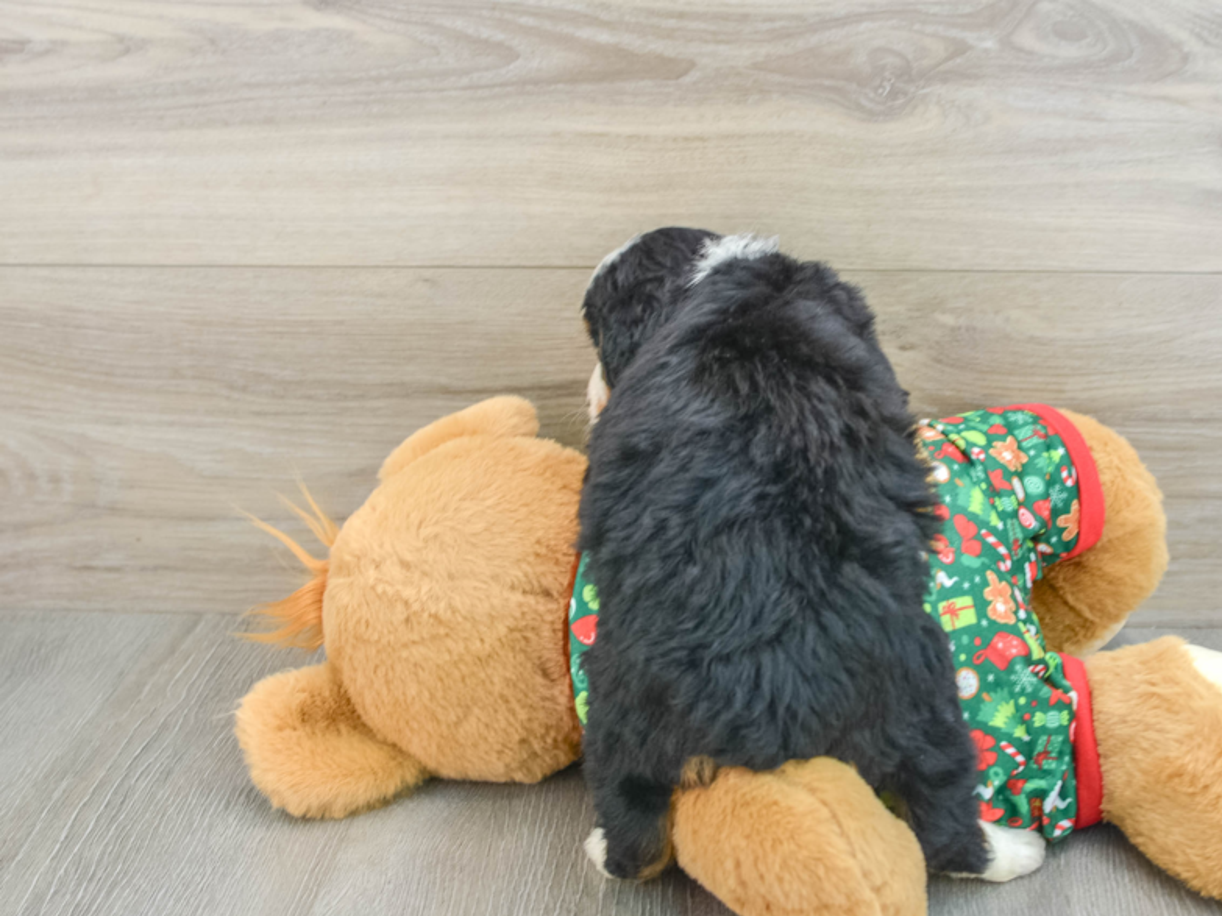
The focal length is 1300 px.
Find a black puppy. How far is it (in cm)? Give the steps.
Location: (757, 546)
Opposite edges: (696, 233), (935, 869)
Apparent span = √((935 - 696)² + (869 - 233)²) = 679 px
Physical span ≈ 28.7 cm
Depth = focal length × physical span / apparent span = 1300 × 28.7 / 679 = 54.9 cm
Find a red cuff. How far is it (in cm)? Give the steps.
Location: (1085, 748)
Opposite edges: (1076, 659), (1091, 823)
Apparent span = √((1091 - 1076)² + (823 - 659)²) = 165 px
Physical span ≈ 7.9 cm
Depth = focal length × physical span / apparent span = 1300 × 7.9 / 165 = 62.2 cm
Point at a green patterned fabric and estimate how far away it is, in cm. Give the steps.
Location: (980, 606)
Opposite edges: (943, 418), (1023, 826)
Apparent span = √((1023 - 943)² + (826 - 418)²) = 416 px
Physical span ≈ 19.8 cm
Depth = focal length × physical span / apparent span = 1300 × 19.8 / 416 = 61.9 cm
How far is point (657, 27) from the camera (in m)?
0.680
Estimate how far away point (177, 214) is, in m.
0.733
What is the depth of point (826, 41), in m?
0.681
